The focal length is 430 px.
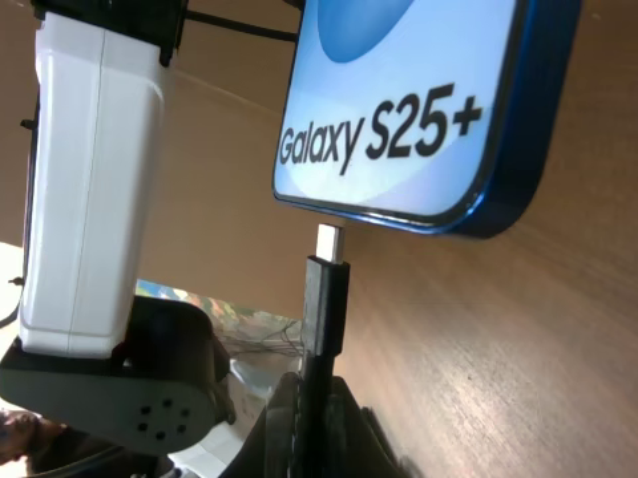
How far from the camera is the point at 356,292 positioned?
0.77 m

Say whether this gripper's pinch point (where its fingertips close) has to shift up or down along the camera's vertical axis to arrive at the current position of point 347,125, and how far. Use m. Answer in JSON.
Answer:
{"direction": "up", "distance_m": 0.055}

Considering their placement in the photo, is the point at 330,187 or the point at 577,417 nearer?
the point at 330,187

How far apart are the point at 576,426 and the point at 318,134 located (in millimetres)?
392

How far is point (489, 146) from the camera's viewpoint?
49mm

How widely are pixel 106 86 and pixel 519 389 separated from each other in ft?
1.41

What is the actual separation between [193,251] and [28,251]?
623 millimetres

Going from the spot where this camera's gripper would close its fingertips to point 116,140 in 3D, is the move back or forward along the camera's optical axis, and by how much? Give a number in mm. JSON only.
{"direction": "forward", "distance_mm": 125}

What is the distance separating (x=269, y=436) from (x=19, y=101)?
2.759 ft

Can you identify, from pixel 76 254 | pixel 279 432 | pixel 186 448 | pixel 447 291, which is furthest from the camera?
pixel 447 291

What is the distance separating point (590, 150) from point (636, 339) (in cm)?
19.0

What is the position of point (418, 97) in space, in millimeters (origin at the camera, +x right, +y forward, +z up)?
(14, 61, 20)

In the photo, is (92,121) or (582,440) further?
(582,440)

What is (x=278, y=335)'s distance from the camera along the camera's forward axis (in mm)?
2472

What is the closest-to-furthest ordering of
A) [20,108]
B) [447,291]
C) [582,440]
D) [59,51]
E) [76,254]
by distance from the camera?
[59,51], [76,254], [582,440], [447,291], [20,108]

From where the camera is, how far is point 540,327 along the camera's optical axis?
420mm

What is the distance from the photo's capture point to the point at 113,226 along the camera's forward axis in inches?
9.23

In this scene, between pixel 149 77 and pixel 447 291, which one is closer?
pixel 149 77

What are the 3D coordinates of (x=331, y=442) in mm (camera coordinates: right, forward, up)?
(2, 63, -30)

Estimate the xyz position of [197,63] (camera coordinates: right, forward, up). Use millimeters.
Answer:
(-213, 753, 309)

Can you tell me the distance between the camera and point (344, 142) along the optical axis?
0.08 meters

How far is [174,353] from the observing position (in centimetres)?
28.4

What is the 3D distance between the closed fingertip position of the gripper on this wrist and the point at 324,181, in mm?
47

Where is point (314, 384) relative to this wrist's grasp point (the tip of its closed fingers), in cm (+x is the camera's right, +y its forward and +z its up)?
(-0.1, -1.2, 0.7)

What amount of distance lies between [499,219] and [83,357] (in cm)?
26.8

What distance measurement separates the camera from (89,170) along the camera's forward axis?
0.22m

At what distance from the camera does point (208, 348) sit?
1.030ft
